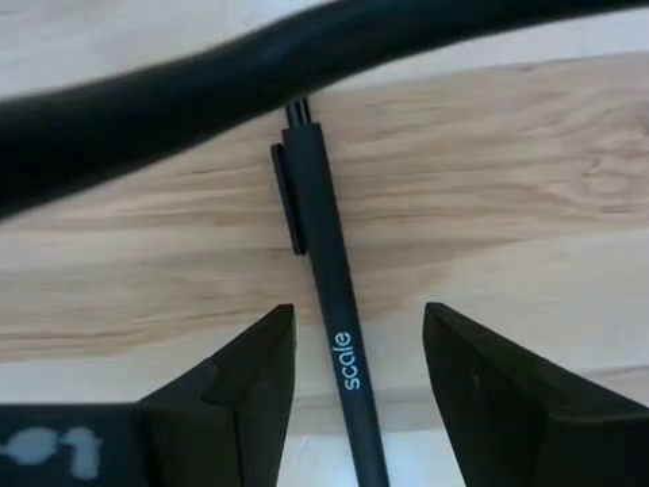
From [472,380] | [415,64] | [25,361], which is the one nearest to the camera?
[472,380]

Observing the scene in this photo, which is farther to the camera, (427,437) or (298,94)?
(427,437)

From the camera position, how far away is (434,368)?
0.320ft

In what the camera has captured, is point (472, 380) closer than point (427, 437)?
Yes

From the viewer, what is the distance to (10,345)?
13.0 cm

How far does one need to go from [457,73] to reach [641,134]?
53mm

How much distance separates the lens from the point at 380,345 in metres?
0.13

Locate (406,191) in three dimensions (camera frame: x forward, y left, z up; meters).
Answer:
(0.119, -0.022, 0.014)

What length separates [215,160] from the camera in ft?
0.38

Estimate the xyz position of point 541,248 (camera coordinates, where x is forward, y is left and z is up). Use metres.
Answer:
(0.124, -0.062, -0.001)

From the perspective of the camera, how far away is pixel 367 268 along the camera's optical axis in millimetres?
125

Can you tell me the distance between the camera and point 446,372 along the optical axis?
9.1 cm

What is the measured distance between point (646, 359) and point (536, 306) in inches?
1.65

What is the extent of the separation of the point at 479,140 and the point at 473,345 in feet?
0.20

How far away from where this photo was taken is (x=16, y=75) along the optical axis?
10.9cm

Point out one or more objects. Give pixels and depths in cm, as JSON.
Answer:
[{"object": "black pen", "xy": [333, 318], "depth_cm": 12.2}]

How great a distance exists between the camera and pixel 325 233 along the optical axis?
116 mm
